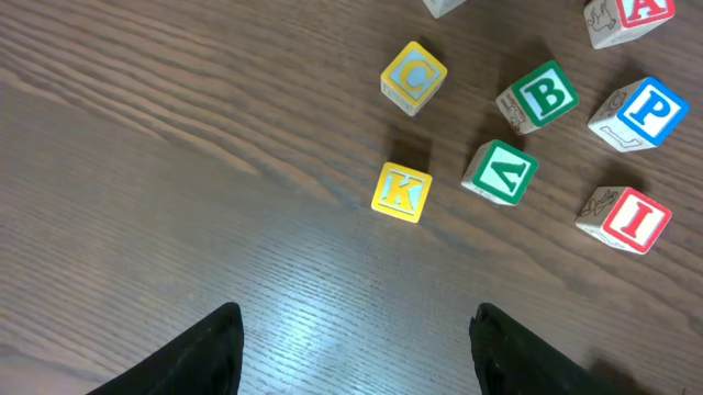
Would a robot that believes the yellow cube at x=403, y=182 is further left than the red-faced cube at x=623, y=218 in this view be mistaken?
Answer:
no
If this photo were flipped left-to-right, would the green-faced cube at x=501, y=170 be to the right or left of the red-faced cube at x=623, y=218?
Answer:
right
Would a gripper nudging the green-faced cube at x=501, y=170 straight to the image's vertical midline push it right or left?
Answer:
left
